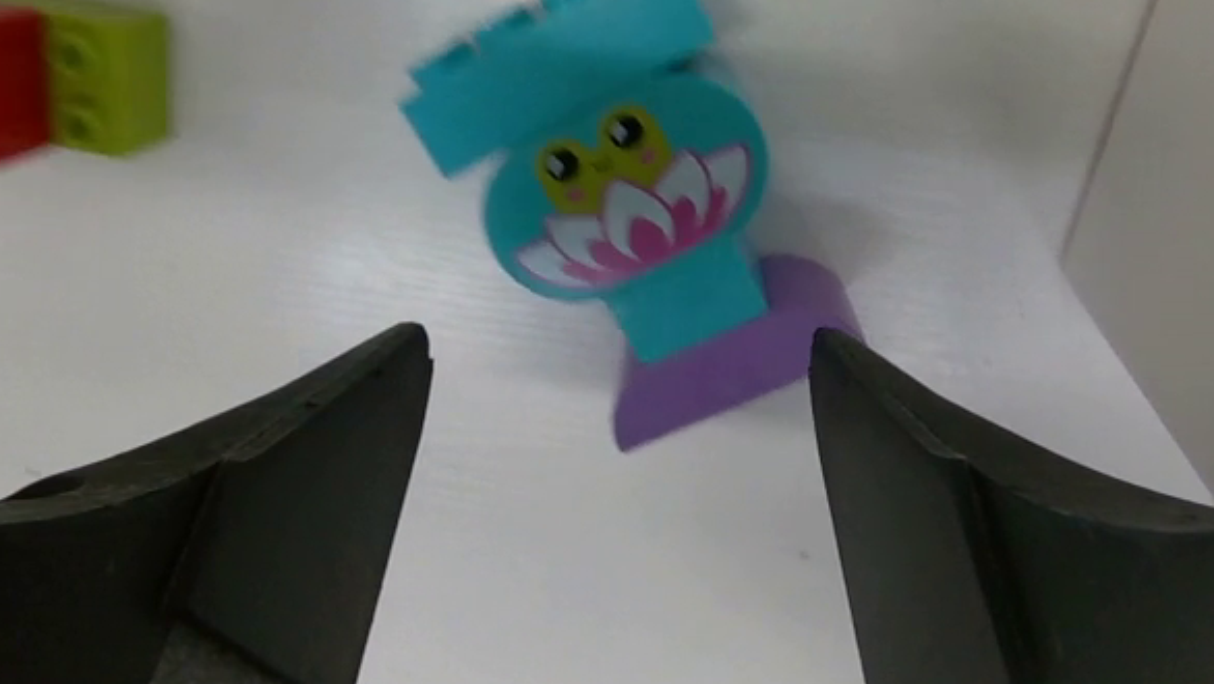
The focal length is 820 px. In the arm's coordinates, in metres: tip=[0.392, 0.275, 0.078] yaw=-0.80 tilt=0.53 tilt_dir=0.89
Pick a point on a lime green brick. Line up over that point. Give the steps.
Lime green brick: pixel (106, 48)
Going straight down, the gripper lands at: (631, 282)
Offset right in the image ≈ -0.116 m
Offset up in the image ≈ 0.049 m
Image right, in the arm's axes = (cos(yaw), sin(yaw)) = (cos(-0.80), sin(-0.80)) = (0.697, -0.717)
Image up, in the arm's axes = (-sin(yaw), cos(yaw)) = (0.717, 0.697)
Move = offset right × image right + offset up × image up = -0.116 × (0.697, -0.717) + 0.049 × (0.717, 0.697) = (-0.046, 0.117) m
Target = tip + move = (0.392, 0.275) + (-0.046, 0.117) = (0.346, 0.392) m
Length of the move = √((-0.046)² + 0.117²) = 0.126 m
Lined up before moving (within 0.02 m)? 0.126 ≥ 0.02, so no
